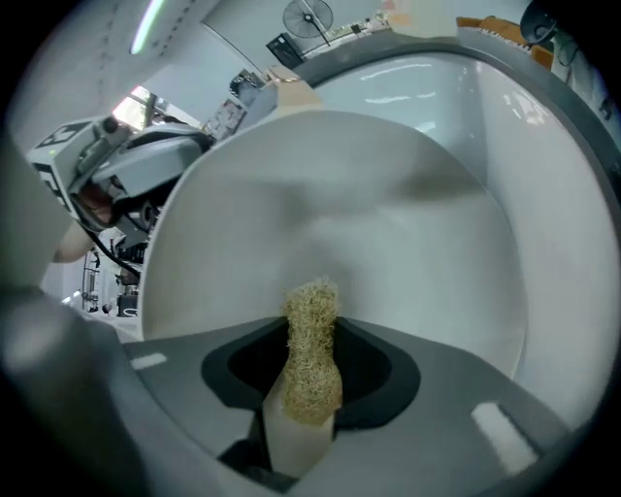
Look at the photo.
### From where the camera stands, is the spot at pixel x=223, y=131 or the straw-coloured scrub sponge located at x=312, y=335 closer?
the straw-coloured scrub sponge located at x=312, y=335

### Is the spot at pixel x=297, y=319 in excess of 5.2 cm from the lens? Answer yes or no.
yes

### what is distance of the spot at pixel x=303, y=334 to the camera
Report lengths in centimeters. No need to be exact.
9 cm

### Give the depth of the spot at pixel x=304, y=344 relative to the camera. Report lengths in centimeters. No need to be exact.
9 cm

### how far is it the spot at pixel x=223, y=131 to the straw-coloured scrub sponge located at x=312, y=335
Report lengths in centimeters. No need to be exact.
447 cm

